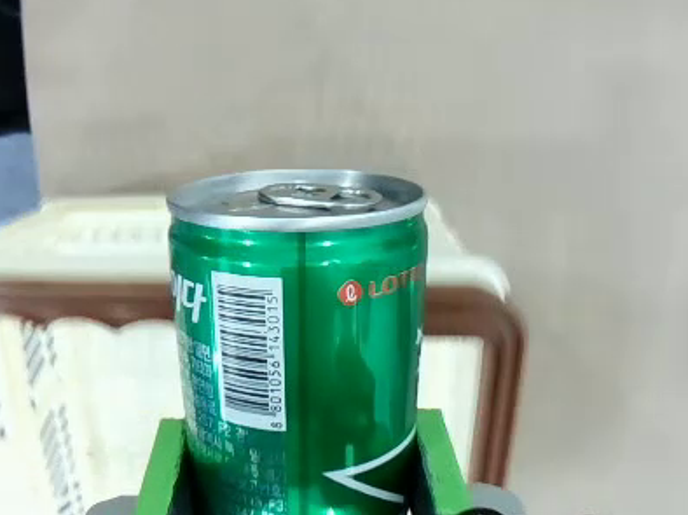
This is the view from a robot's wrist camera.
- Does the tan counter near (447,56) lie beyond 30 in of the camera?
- No.
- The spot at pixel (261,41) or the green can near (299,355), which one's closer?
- The green can near (299,355).
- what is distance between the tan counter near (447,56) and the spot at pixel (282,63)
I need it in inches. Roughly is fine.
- 4 in.
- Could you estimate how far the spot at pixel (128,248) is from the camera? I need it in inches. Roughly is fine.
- 10 in.
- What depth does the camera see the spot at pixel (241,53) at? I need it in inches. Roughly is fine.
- 14 in.
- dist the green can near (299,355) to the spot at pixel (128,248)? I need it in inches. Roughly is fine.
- 7 in.
